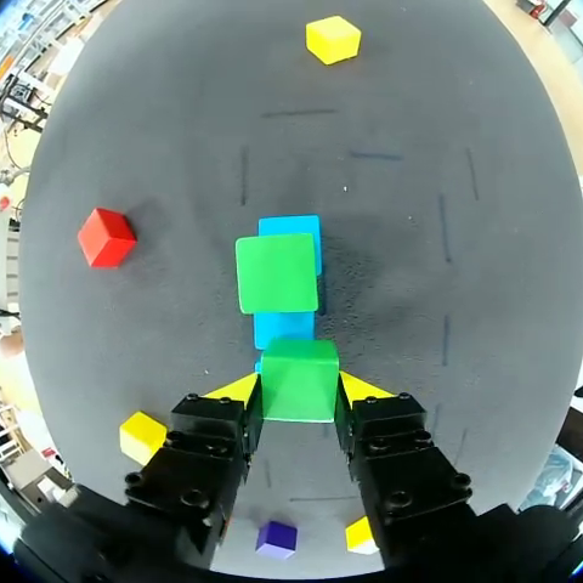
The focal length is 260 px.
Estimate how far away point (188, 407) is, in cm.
6.8
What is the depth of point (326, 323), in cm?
15.6
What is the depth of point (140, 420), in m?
0.152
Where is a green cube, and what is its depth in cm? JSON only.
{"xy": [277, 264], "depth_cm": 9.6}
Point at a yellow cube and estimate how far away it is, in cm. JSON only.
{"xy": [142, 434], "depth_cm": 13.9}
